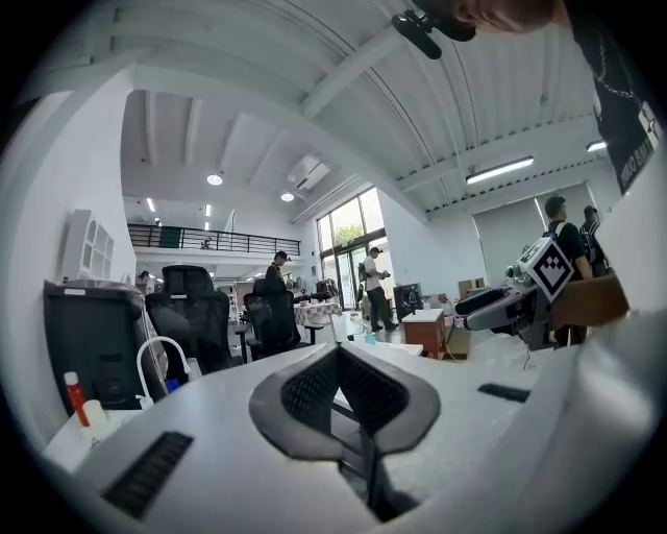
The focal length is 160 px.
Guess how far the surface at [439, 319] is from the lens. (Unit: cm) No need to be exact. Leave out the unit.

170

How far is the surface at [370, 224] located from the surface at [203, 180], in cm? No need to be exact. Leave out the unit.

692

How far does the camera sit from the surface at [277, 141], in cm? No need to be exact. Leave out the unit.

418

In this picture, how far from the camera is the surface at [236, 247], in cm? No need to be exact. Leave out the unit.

578

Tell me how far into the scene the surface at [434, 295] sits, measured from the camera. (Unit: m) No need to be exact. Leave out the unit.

3.67

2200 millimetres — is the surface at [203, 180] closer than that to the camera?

No

